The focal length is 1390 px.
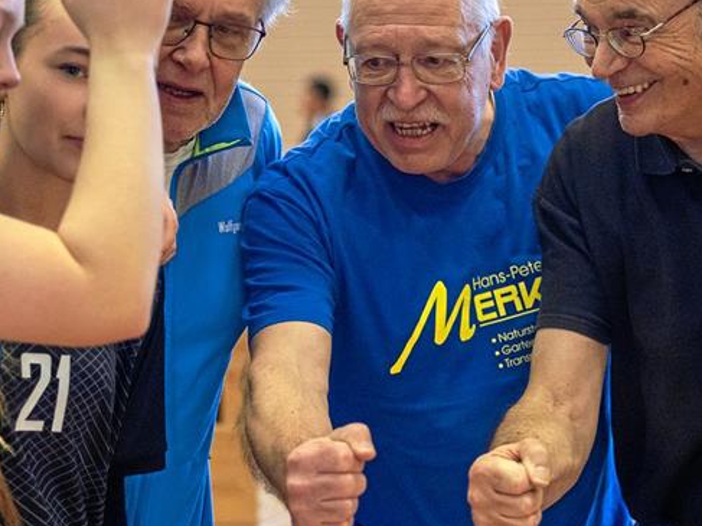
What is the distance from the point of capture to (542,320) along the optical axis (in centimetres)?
237

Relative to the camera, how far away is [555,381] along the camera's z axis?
2.32 meters

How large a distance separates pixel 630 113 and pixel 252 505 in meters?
4.67

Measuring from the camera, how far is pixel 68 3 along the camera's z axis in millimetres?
1606

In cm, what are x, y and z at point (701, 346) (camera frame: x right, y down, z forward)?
(58, 14, 228)

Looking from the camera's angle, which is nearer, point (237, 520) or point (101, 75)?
point (101, 75)

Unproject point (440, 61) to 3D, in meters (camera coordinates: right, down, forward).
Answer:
(0.16, -0.36, 2.50)

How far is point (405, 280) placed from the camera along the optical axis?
8.33ft

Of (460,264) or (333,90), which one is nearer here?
(460,264)

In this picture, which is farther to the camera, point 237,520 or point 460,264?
point 237,520

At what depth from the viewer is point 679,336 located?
229cm

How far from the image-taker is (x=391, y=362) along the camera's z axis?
2524 mm

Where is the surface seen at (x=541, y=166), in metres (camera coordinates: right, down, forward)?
(0.36, -0.18, 2.64)

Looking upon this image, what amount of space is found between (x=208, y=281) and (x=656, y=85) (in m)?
0.87

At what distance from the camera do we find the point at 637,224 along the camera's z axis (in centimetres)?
236

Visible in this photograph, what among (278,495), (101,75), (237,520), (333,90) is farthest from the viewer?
(333,90)

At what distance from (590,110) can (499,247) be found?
0.30 m

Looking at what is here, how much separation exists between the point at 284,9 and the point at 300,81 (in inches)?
315

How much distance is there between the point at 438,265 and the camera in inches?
100

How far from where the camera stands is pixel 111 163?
1493 millimetres

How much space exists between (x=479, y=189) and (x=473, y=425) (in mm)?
445

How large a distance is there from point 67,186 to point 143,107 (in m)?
0.51

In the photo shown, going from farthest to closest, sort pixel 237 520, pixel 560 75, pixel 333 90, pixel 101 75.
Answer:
1. pixel 333 90
2. pixel 237 520
3. pixel 560 75
4. pixel 101 75
